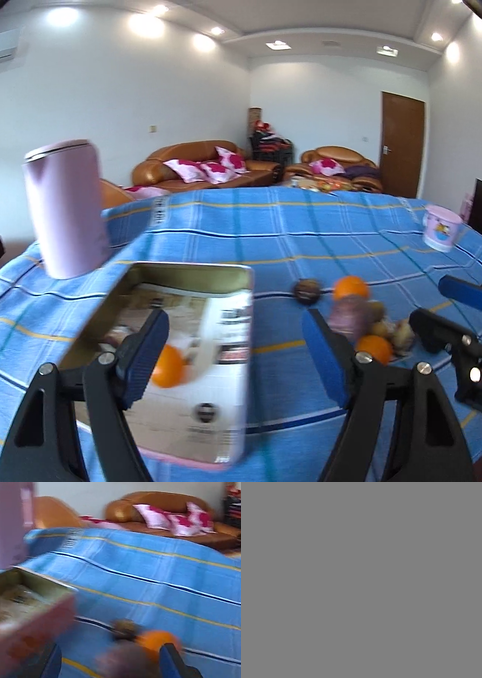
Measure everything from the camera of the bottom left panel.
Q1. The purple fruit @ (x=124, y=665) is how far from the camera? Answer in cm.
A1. 17.3 cm

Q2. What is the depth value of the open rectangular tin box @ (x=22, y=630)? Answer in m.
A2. 0.201 m

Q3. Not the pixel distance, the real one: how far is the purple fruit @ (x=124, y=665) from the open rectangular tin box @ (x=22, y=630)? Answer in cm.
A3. 11.1 cm

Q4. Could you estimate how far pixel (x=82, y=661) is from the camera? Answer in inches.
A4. 8.6 in

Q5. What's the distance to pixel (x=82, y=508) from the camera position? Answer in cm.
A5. 246.8 cm

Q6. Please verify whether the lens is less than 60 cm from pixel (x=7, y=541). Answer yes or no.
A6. yes

